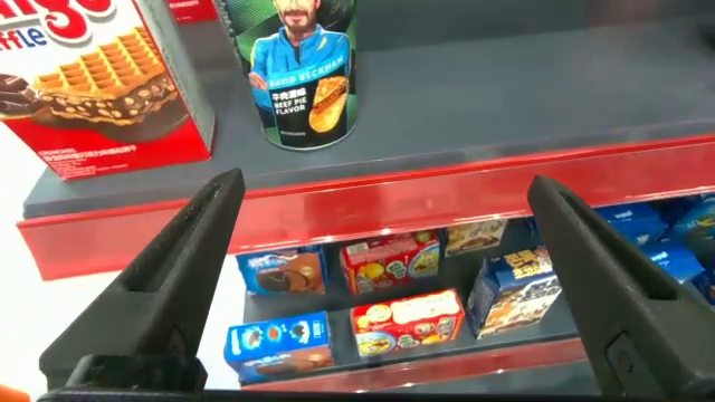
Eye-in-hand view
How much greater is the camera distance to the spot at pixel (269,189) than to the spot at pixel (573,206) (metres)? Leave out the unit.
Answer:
0.106
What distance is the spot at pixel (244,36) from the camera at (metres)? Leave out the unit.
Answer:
0.190
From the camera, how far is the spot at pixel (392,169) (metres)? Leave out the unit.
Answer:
0.214
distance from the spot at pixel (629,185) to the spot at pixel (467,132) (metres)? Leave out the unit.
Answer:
0.110
